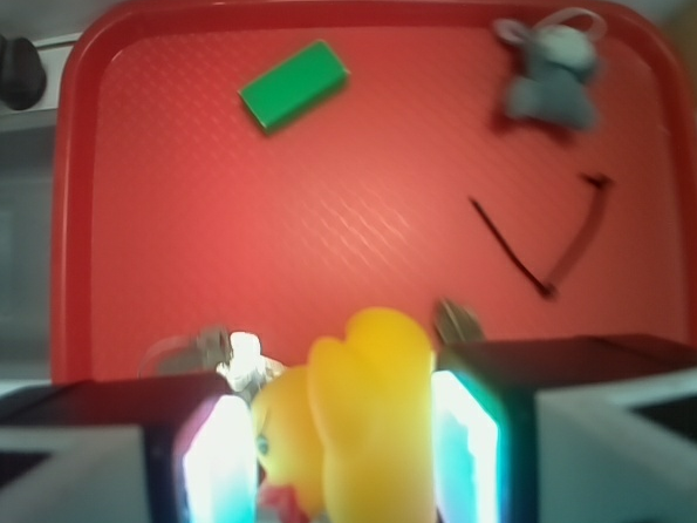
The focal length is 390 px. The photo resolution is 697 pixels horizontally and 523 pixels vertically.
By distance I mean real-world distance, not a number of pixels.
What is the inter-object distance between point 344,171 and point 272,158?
0.138 ft

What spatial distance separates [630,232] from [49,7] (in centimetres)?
37.5

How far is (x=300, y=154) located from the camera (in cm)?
22.1

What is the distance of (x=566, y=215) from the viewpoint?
0.749 feet

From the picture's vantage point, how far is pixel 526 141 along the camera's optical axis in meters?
0.229

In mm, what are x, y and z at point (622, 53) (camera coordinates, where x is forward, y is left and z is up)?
(236, -178, 135)

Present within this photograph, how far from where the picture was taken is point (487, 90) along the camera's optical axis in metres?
0.229

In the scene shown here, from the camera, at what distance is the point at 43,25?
0.692 feet

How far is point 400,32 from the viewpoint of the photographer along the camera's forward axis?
22.7cm

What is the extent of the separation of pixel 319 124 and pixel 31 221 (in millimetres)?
191

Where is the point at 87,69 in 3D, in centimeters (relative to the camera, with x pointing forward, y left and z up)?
(21.1, 15.3, 11.3)

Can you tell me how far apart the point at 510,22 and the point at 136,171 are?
240 mm

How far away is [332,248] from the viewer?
0.719ft

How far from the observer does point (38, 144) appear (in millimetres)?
219

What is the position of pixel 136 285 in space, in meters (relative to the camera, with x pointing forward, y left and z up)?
(0.211, 0.119, -0.014)

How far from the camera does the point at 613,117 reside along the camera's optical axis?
0.765 feet

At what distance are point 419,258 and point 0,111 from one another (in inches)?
10.73

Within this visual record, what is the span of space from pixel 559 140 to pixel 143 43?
256 millimetres
